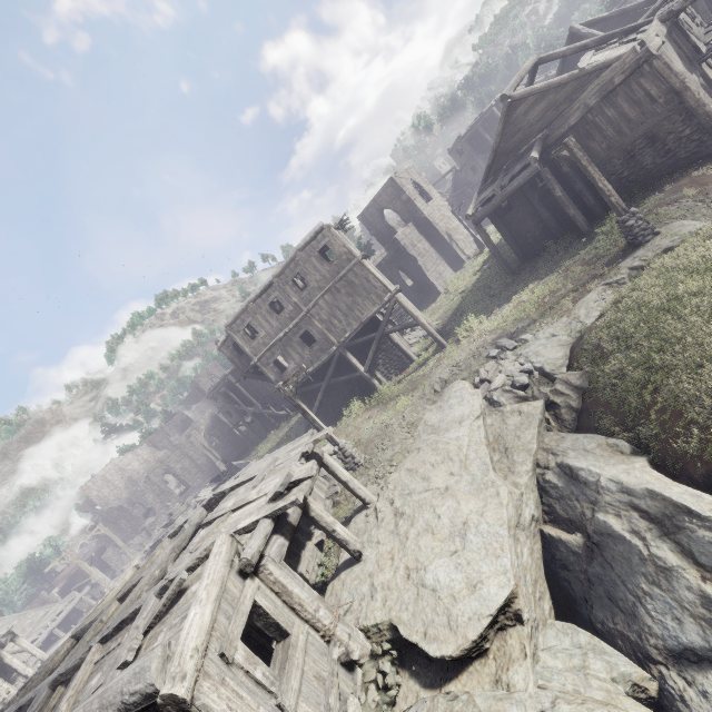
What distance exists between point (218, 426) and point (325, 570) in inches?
1768

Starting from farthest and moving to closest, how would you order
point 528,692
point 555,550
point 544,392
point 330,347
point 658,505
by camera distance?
point 330,347
point 544,392
point 555,550
point 658,505
point 528,692

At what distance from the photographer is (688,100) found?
1470cm

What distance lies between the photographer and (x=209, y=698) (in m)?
4.81

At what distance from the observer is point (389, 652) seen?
6777 millimetres

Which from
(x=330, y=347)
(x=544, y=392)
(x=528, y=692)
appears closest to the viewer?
(x=528, y=692)

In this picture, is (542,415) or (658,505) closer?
(658,505)

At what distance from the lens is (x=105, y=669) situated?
6.59 metres

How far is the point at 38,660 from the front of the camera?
27.2m

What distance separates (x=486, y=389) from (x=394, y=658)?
966 cm

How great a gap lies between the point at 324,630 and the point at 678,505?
6643 millimetres

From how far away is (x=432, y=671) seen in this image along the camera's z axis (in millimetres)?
6289

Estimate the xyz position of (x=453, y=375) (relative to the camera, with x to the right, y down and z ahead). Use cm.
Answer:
(467, 93, 1709)

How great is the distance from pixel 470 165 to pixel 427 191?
12575 mm

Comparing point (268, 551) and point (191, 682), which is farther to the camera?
point (268, 551)

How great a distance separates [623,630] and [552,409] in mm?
6019

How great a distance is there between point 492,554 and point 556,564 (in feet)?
7.94

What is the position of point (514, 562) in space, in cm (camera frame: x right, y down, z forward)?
(300, 390, 673)

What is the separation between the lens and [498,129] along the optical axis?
1920cm

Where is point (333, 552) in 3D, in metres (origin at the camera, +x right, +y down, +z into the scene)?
(-0.71, 6.09, 11.05)

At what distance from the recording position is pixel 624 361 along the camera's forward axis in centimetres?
913

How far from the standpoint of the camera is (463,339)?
19.9 metres

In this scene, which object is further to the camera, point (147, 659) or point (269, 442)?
point (269, 442)
